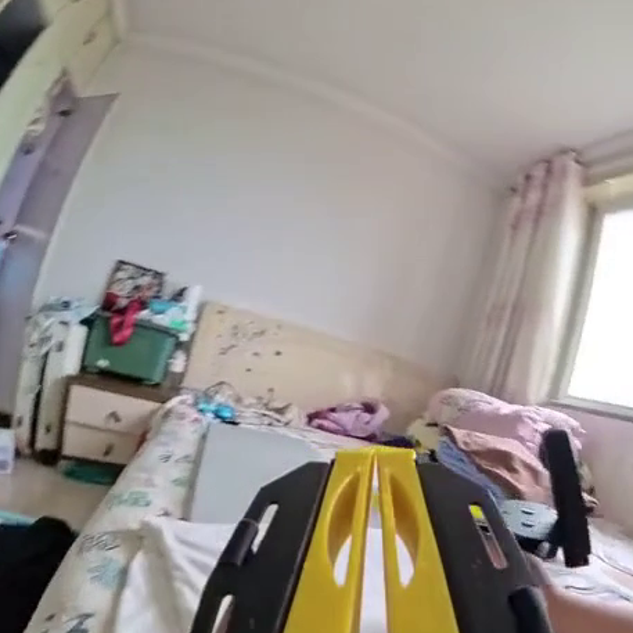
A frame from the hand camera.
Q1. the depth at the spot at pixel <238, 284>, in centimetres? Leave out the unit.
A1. 267.1

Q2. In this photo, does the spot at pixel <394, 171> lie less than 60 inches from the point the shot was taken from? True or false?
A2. false

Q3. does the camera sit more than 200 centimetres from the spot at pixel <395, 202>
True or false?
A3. true

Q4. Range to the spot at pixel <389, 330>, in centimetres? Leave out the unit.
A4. 294.1

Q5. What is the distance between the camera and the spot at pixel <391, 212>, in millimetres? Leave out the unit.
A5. 3023

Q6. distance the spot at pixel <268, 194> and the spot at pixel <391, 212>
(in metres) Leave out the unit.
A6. 0.937

